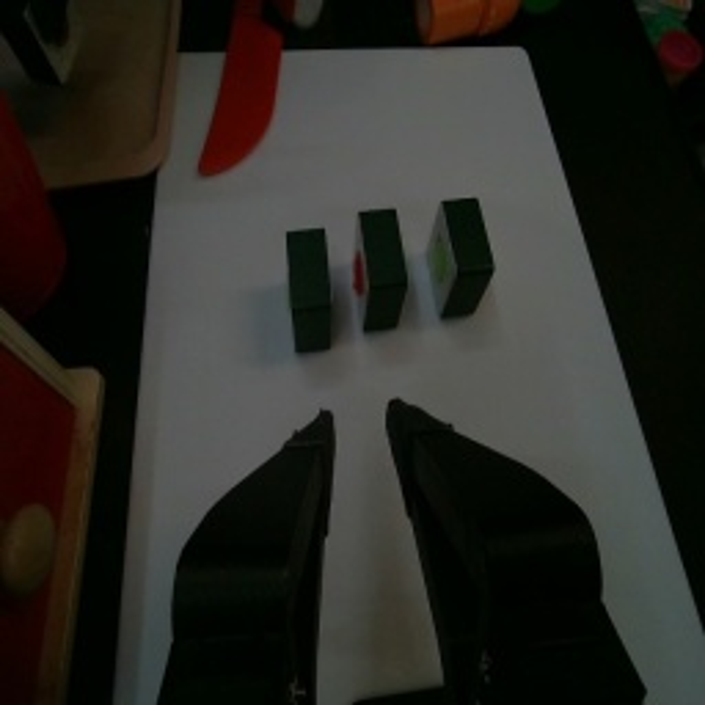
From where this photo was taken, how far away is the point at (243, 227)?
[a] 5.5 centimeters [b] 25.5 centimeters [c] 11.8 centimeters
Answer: b
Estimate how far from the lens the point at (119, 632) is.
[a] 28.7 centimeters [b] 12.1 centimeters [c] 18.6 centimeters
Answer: c
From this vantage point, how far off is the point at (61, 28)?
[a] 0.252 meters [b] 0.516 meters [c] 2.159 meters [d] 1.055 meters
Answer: a
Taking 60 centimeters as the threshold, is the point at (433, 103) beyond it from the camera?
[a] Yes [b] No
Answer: b
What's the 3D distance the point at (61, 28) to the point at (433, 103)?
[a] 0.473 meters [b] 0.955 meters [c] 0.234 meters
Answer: c
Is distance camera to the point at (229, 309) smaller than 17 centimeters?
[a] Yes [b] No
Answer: b
